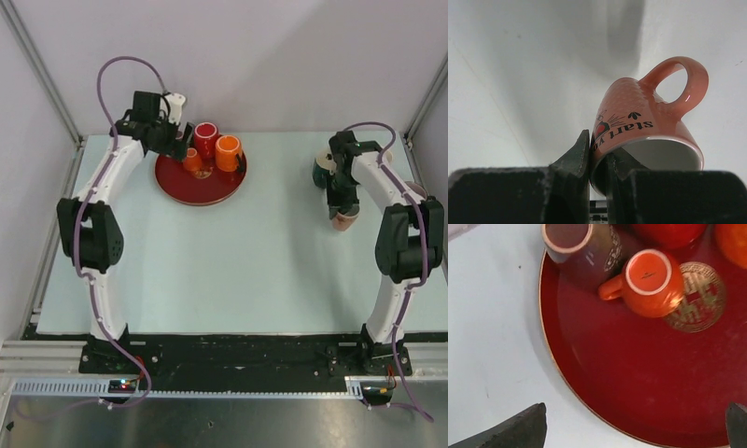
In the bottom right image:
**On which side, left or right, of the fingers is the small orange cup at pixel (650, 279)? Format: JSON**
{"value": "right"}

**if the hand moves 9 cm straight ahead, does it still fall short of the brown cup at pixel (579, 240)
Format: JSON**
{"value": true}

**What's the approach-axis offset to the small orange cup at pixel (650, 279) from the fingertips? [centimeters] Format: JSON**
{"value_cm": 14.3}

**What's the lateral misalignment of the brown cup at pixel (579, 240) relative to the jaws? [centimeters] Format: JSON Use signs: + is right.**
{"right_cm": -4.2}

